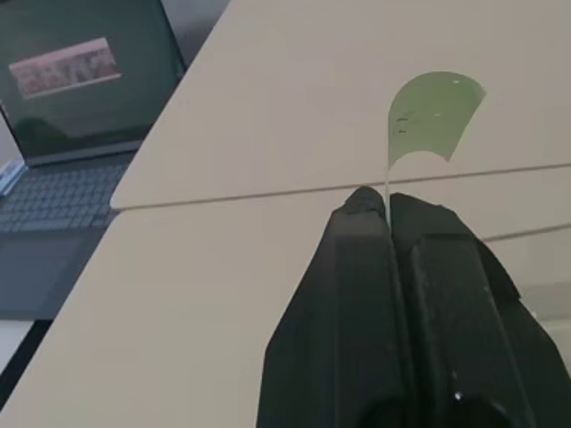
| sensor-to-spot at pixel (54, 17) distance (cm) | 80 |
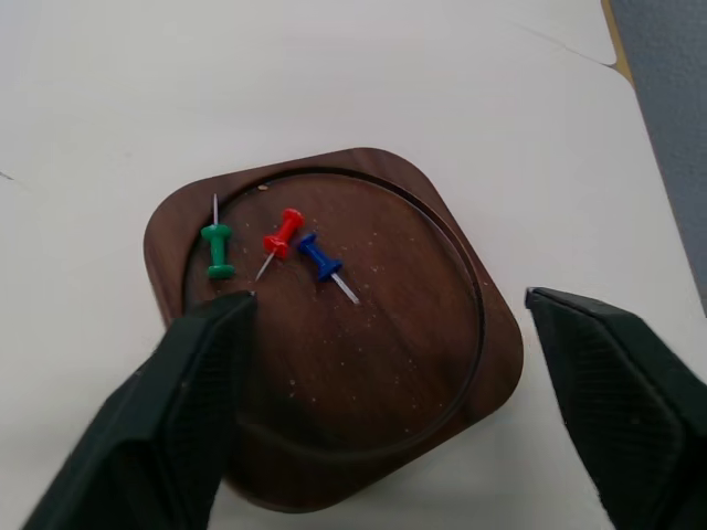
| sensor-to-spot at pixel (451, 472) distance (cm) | 12 |
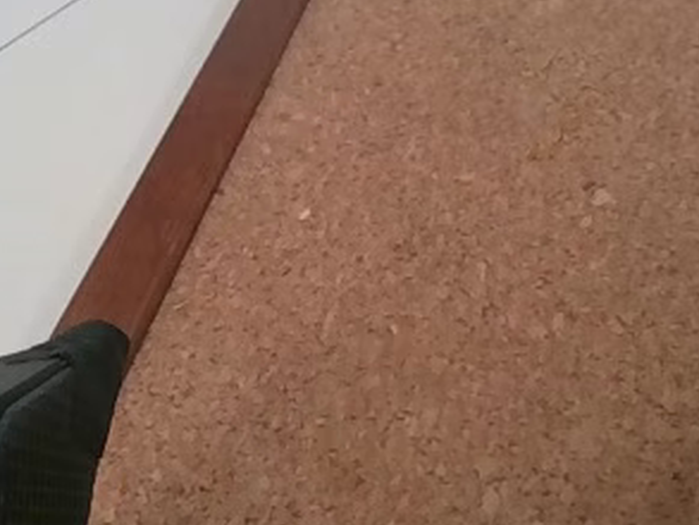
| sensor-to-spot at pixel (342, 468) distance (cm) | 15 |
